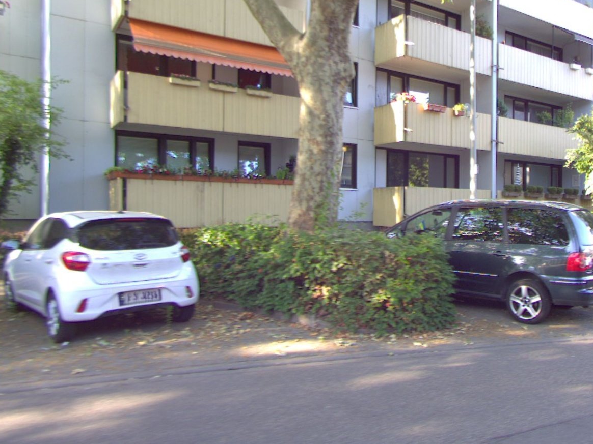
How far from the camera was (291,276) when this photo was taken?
7.09m

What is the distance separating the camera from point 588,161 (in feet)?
52.8

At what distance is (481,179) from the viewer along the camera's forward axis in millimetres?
18505

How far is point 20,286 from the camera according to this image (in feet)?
24.6

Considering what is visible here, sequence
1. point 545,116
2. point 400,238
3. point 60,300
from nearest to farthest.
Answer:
1. point 60,300
2. point 400,238
3. point 545,116

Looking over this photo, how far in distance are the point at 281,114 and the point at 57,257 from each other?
1073 centimetres

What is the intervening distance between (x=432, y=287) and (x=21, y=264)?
5.59 metres

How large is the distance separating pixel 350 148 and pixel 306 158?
31.5ft

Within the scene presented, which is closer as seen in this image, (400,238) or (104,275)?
(104,275)

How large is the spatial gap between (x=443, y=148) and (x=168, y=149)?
33.1ft

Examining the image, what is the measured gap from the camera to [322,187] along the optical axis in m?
8.06

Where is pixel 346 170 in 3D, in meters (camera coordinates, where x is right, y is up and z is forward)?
(1.93, 1.91, 19.03)

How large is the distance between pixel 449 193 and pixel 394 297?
11.8 m

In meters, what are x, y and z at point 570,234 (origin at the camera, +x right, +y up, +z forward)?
(3.87, -0.18, 6.63)

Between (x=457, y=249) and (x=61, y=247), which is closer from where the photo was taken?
(x=61, y=247)

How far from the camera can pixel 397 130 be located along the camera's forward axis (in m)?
16.2

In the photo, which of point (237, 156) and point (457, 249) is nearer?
point (457, 249)

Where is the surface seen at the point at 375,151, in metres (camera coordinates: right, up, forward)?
(2.87, 2.47, 18.00)

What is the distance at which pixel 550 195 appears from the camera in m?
19.5

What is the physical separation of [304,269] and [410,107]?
11.1 metres

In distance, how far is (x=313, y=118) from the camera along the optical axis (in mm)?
7949

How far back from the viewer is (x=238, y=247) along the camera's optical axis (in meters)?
8.51

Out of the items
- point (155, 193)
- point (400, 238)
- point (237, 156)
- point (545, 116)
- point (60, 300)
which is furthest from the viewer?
point (545, 116)
